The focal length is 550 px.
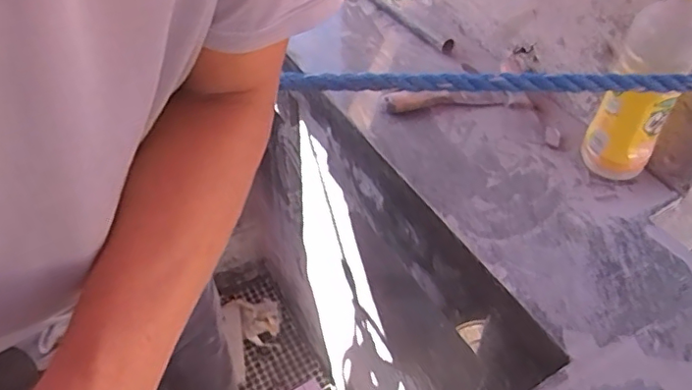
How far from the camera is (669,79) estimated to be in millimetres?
558

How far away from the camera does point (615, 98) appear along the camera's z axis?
0.633 meters

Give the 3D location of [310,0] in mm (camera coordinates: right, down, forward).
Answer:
(-19, -106, 305)

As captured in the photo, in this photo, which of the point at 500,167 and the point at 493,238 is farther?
the point at 500,167

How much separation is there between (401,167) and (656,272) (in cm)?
32.2

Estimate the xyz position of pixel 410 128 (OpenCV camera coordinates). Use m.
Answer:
(0.092, -0.094, 0.769)

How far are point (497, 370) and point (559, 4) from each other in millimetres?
512

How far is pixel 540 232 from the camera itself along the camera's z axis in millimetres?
626

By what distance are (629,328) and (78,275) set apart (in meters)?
0.491

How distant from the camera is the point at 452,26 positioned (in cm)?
99.9

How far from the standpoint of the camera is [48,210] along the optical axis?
0.846 feet

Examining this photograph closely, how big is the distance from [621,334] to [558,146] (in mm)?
298

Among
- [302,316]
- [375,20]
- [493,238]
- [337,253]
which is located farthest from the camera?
[302,316]

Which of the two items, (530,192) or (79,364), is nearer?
(79,364)

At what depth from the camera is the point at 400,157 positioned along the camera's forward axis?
718 millimetres

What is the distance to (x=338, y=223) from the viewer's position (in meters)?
1.213

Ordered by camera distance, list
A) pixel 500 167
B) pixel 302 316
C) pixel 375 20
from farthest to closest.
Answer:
pixel 302 316 → pixel 375 20 → pixel 500 167

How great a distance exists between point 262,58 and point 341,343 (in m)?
1.249

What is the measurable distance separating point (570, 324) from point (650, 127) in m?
0.270

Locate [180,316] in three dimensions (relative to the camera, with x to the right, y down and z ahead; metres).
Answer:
(-0.091, 0.068, 0.315)

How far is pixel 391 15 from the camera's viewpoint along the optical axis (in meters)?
1.006

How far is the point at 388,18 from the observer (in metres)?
1.011

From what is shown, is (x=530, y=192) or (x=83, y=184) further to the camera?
(x=530, y=192)
